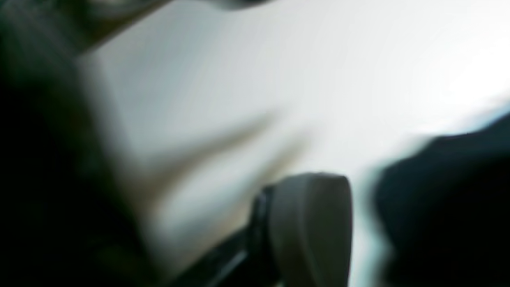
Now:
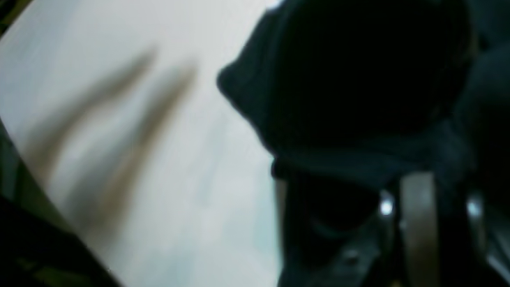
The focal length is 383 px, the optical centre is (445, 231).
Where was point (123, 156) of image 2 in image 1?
[226, 206]
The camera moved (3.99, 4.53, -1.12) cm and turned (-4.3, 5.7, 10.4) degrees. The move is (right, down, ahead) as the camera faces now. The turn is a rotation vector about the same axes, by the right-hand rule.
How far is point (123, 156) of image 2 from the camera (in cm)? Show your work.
Match in image 1: (226, 206)
Lens distortion: small
With the camera's turn undone = (226, 206) rotated by (4.3, -5.7, -10.4) degrees = (168, 221)
Shift in y = 221 − 156 = 65 px
Pixels from centre = 221 − 231 = -10 px
Depth = (focal length × move down − pixels from centre × move ahead) ÷ shift = (383 × 4.53 − (-10) × (-1.12)) ÷ 65 = (1734.99 − 11.2) ÷ 65 = 1723.79 ÷ 65 = 26.5 cm
